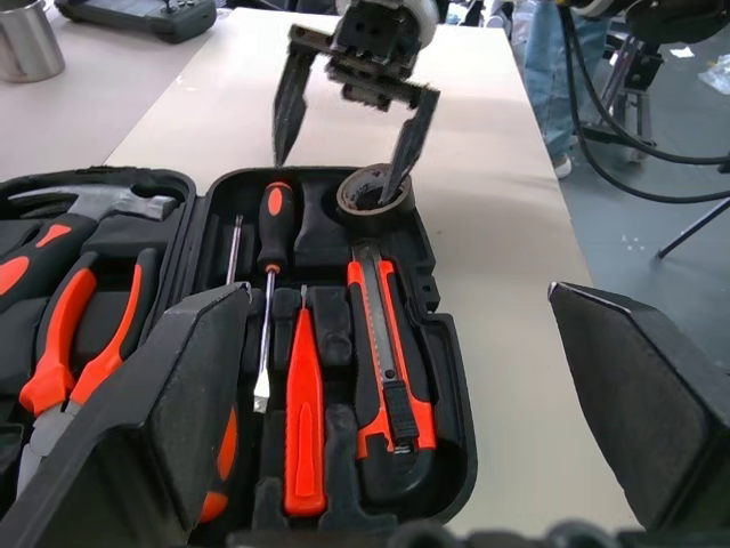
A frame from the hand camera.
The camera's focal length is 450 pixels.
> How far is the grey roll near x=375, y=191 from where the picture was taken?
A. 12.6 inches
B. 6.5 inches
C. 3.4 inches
A
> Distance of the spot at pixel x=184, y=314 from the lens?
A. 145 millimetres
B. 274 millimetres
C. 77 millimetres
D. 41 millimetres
C
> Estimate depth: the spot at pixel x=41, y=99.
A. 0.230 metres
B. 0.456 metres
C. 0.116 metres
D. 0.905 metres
B
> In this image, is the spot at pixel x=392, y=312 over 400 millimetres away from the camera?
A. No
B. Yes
A
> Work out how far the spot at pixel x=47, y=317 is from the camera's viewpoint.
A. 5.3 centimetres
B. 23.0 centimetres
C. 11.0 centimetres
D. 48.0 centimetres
B
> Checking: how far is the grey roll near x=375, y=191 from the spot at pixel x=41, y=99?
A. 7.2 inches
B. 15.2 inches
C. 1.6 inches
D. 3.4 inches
B
